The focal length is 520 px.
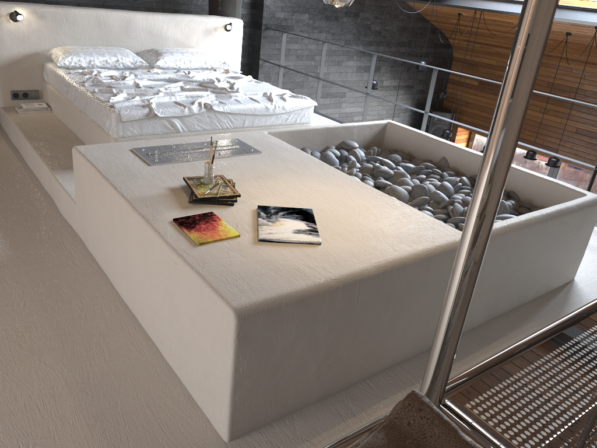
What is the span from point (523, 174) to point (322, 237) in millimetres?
1919

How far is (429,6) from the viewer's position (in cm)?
883

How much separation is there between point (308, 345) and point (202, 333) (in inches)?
15.4

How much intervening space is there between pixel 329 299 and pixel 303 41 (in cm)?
701

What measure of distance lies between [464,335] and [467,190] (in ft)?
3.76

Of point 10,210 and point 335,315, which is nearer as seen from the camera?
point 335,315

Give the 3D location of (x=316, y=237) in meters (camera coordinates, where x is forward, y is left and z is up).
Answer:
(2.18, -0.07, -0.06)

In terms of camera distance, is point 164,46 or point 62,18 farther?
point 164,46

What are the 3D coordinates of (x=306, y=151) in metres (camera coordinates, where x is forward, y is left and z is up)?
(3.89, -0.06, 0.53)

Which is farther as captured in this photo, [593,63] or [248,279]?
[593,63]

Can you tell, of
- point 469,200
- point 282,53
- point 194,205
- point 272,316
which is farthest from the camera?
point 282,53

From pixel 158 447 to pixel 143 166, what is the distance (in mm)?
1473

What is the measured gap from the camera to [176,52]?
5.26 m

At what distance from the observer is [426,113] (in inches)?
221

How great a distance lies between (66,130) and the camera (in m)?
4.43

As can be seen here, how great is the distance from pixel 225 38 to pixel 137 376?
15.3 feet

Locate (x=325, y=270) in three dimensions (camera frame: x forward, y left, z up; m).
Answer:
(1.97, -0.10, -0.18)

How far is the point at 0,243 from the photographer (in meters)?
3.01

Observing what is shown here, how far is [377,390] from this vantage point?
2238 millimetres

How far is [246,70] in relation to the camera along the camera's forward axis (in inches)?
316

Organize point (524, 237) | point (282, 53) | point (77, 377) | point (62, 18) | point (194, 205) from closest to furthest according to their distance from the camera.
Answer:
point (77, 377) < point (194, 205) < point (524, 237) < point (62, 18) < point (282, 53)

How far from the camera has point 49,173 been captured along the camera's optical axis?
3574 mm

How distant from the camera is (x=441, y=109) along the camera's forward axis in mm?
10392
